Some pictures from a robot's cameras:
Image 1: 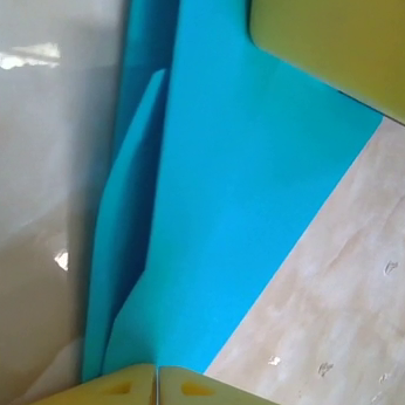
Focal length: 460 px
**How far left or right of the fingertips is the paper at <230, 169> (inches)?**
right 0.6 inches

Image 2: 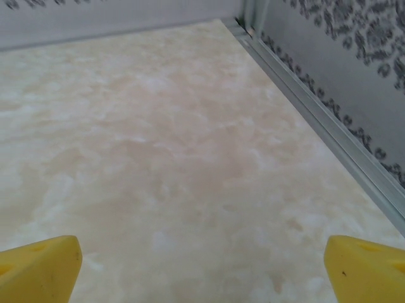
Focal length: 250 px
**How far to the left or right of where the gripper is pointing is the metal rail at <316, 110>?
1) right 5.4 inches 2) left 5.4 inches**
1

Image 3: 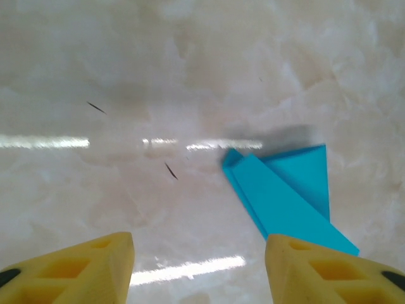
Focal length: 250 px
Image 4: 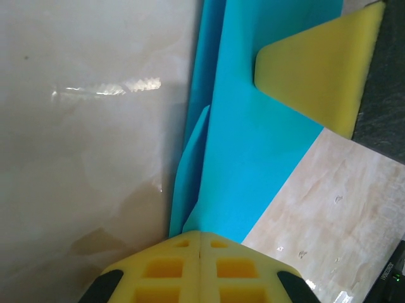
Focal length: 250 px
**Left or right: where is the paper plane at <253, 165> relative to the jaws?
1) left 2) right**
2

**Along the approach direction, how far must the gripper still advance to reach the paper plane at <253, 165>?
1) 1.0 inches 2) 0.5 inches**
1

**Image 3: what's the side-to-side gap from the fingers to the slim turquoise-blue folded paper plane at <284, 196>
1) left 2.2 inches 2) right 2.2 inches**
2

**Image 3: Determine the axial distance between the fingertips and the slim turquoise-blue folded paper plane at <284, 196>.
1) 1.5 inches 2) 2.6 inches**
2

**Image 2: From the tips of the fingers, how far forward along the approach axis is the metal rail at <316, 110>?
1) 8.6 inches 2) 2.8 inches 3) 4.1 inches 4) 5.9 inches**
1

